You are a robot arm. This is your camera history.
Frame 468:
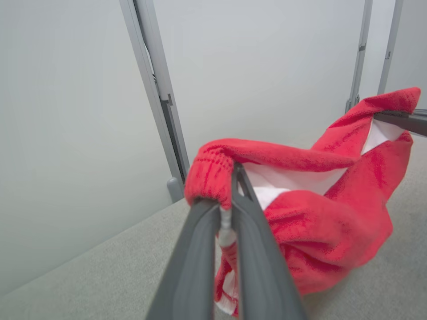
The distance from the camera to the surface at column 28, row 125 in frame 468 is 48.0 cm.
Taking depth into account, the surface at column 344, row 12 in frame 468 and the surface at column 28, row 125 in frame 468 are 109.0 cm apart.
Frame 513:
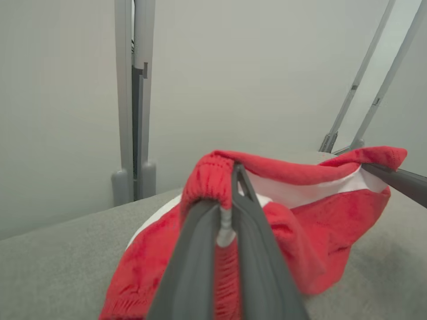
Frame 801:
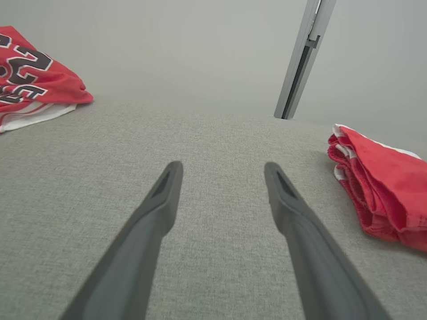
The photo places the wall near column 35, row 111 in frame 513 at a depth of 40.8 cm.
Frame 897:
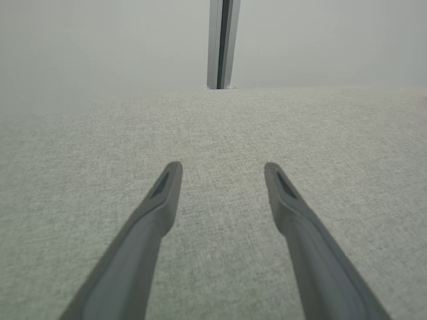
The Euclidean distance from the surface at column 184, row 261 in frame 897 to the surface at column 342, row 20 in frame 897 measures 72.3 cm.
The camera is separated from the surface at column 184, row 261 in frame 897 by 11.2 cm.
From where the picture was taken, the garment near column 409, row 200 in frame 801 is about 16.9 cm away.
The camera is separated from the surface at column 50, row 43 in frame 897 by 44.7 cm.
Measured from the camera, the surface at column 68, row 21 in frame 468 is 44.2 cm away.
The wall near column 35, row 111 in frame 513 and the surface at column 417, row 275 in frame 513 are 66.5 cm apart.
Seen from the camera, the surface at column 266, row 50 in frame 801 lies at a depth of 60.5 cm.
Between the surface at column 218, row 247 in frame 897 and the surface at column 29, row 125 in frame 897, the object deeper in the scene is the surface at column 29, row 125 in frame 897.
